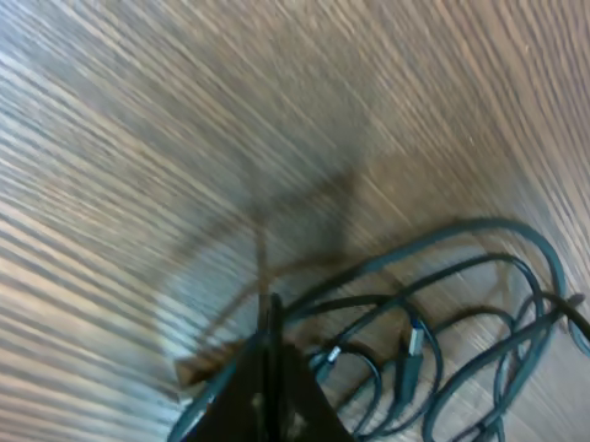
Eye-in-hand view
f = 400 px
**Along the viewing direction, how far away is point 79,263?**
That's 0.115 m.

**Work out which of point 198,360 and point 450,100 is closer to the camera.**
Point 450,100, it seems.

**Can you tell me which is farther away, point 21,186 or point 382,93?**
I'd go with point 382,93.

